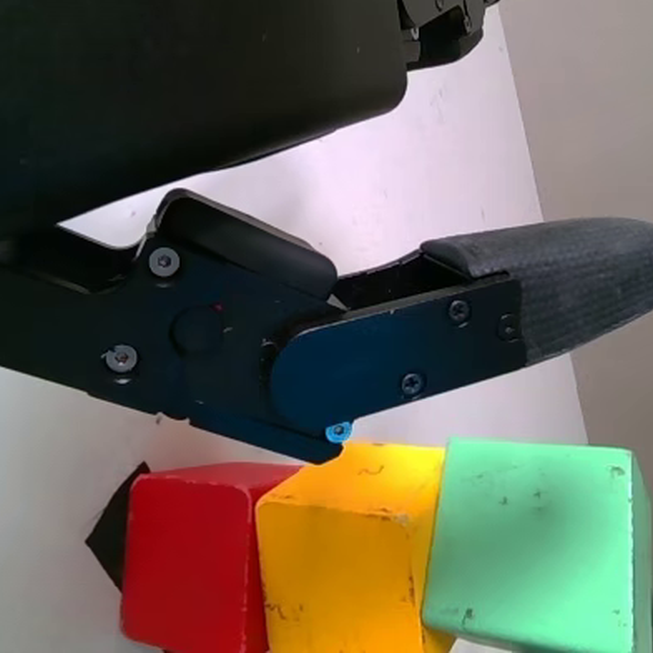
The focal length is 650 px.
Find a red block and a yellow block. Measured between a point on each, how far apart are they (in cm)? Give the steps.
Red block: pixel (191, 569), depth ≈ 18.0 cm
Yellow block: pixel (346, 527), depth ≈ 16.7 cm
Gap across the image ≈ 4.6 cm
Depth gap = 18.0 - 16.7 = 1.3 cm
Total distance = sqrt(gap across the image^2 + depth gap^2) = sqrt(4.6^2 + 1.3^2) = 4.8 cm
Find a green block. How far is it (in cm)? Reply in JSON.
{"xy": [509, 537], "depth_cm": 16.1}
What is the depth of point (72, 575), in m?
0.175
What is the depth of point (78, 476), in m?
0.180
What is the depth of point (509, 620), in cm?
15.1
